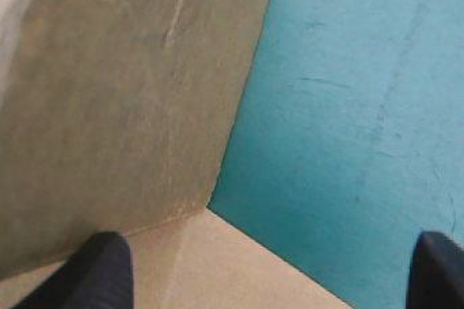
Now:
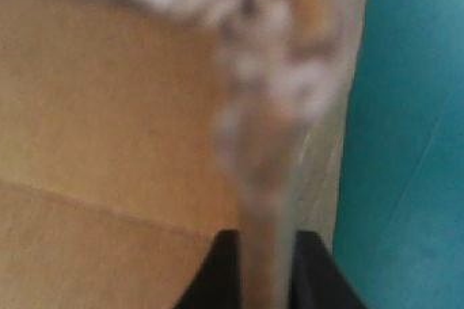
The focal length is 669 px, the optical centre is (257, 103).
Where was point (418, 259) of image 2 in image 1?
[269, 66]
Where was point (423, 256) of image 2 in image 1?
[274, 64]
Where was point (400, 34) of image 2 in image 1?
out of view
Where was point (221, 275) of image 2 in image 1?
on the gripper
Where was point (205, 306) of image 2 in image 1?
on the gripper
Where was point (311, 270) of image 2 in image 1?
on the gripper
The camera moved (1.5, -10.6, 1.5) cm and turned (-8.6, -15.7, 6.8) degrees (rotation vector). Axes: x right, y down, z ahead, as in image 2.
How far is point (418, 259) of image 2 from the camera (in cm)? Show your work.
In image 1: (269, 66)
Lens distortion: small
Without the rotation = (269, 66) rotated by (8.6, 15.7, -6.8) degrees = (449, -53)
Parallax in y = -53 - 259 = -312 px
Pixels from centre = -53 - 103 = -156 px
Depth = (focal length * move down - pixels from centre * move ahead) / parallax = (669 * (-10.6) - (-156) * 1.5) / (-312) = (-7091.4 - (-234)) / (-312) = -6857.4 / (-312) = 22.0 cm
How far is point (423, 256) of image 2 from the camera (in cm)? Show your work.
In image 1: (274, 64)
Lens distortion: small
Without the rotation = (274, 64) rotated by (8.6, 15.7, -6.8) degrees = (454, -56)
Parallax in y = -56 - 256 = -312 px
Pixels from centre = -56 - 103 = -159 px
Depth = (focal length * move down - pixels from centre * move ahead) / parallax = (669 * (-10.6) - (-159) * 1.5) / (-312) = (-7091.4 - (-238.5)) / (-312) = -6852.9 / (-312) = 22.0 cm
